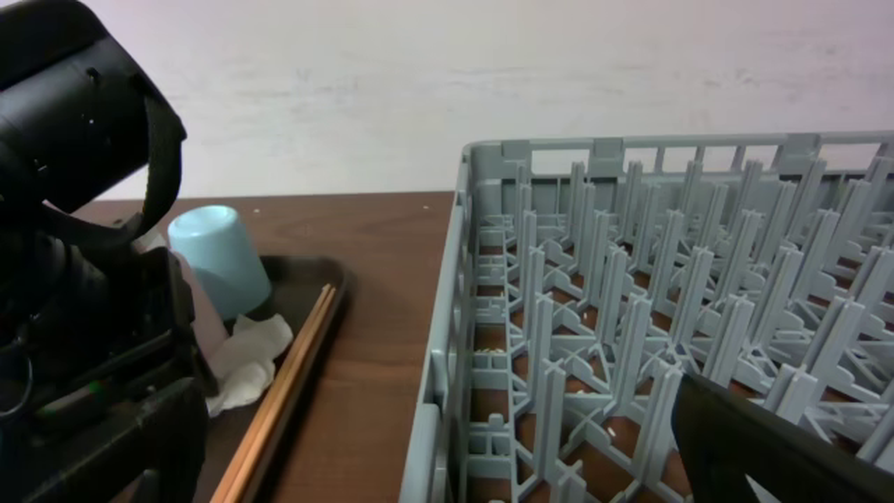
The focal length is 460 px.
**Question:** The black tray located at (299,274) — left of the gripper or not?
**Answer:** yes

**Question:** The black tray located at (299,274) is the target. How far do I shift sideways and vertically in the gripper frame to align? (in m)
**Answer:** 0.145 left, then 0.139 down

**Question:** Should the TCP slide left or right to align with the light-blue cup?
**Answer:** left

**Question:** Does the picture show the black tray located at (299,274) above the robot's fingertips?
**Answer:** yes

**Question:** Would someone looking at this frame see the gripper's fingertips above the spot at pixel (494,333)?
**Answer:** no

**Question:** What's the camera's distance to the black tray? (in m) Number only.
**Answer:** 0.452

